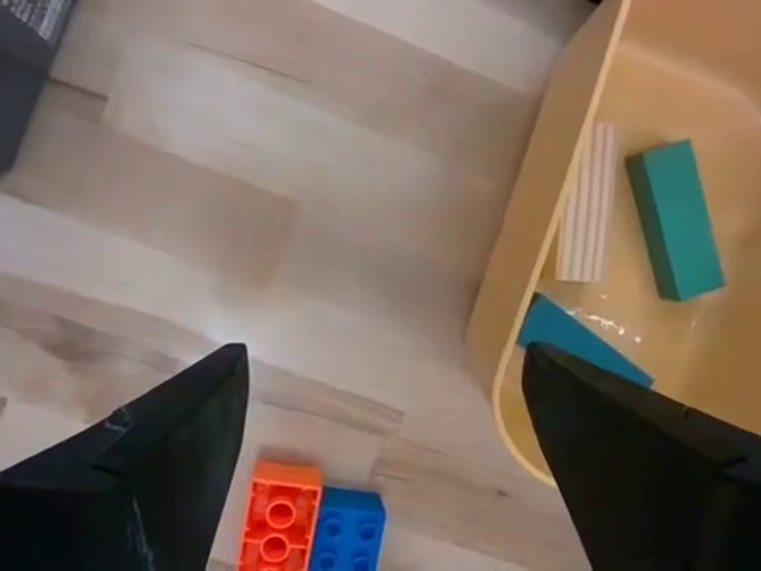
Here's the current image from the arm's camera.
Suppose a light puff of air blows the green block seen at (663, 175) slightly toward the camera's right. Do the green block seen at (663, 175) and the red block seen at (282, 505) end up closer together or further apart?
further apart
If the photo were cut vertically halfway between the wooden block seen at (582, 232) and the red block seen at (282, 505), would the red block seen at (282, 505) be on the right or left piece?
left
